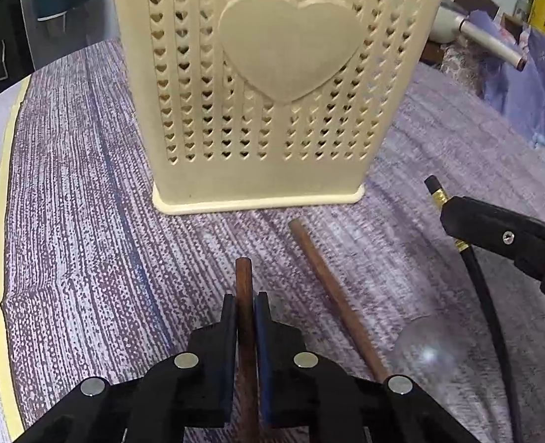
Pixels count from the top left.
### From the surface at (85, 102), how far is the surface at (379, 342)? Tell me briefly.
Around 12.3 inches, point to point.

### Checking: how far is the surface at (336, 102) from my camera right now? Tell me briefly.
Around 5.2 inches.

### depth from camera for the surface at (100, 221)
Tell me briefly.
Estimated at 6.2 inches.

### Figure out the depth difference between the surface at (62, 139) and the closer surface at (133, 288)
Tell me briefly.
2.6 inches.

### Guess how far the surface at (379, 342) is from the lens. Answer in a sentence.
It's about 5.3 inches away.

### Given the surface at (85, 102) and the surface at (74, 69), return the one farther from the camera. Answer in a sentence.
The surface at (74, 69) is the farther one.

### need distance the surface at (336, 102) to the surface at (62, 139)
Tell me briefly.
Somewhere around 8.4 inches.

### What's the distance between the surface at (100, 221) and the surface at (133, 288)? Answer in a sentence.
The distance is about 2.0 inches.

